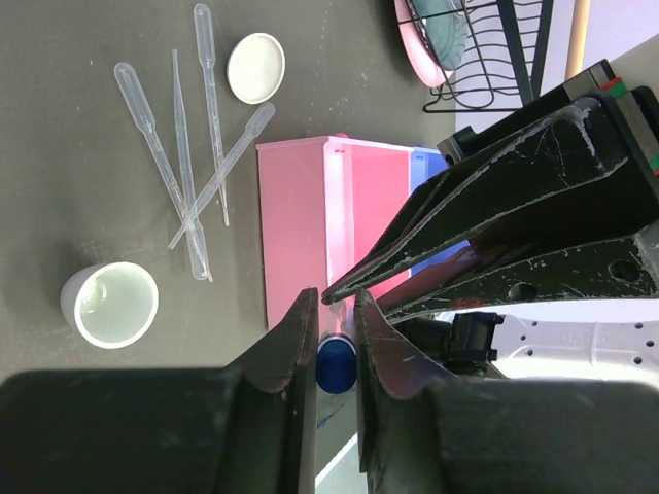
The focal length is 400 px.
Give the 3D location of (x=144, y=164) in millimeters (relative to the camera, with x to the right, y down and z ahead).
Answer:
(-121, -53, 256)

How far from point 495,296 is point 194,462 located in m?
0.134

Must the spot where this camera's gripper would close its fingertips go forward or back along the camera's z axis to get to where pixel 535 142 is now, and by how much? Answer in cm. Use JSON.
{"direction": "back", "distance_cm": 3.1}

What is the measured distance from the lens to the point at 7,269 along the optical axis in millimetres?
201

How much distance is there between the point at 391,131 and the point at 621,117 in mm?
438

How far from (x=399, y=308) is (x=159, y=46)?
0.748 ft

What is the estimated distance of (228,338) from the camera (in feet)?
1.067

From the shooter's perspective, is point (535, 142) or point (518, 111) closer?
point (535, 142)

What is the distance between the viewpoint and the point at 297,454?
6.7 centimetres

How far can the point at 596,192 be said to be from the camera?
0.410 feet

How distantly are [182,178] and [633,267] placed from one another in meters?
0.258

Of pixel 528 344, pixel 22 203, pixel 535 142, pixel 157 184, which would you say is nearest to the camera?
pixel 535 142

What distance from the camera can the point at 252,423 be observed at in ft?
0.159

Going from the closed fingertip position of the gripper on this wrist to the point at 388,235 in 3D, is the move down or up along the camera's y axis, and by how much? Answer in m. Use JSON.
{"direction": "up", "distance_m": 0.025}

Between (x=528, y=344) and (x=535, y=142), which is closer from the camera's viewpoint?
(x=535, y=142)

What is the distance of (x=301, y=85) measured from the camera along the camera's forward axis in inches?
14.77

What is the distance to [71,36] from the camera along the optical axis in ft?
0.708

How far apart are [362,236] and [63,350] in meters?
0.305

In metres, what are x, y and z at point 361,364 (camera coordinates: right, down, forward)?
(0.006, 0.026, 0.090)

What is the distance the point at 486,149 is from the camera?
5.93 inches

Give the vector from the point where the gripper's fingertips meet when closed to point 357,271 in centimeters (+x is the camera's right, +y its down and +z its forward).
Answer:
(0.9, -0.9, 2.2)

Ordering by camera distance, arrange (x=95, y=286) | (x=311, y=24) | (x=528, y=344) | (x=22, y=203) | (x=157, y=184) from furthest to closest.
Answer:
(x=528, y=344)
(x=311, y=24)
(x=157, y=184)
(x=95, y=286)
(x=22, y=203)

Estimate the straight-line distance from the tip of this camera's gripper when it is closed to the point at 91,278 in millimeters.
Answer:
132

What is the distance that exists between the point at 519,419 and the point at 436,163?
0.607m

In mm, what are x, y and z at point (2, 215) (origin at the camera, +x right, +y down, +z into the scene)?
(-165, -16, 197)

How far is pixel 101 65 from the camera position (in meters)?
0.229
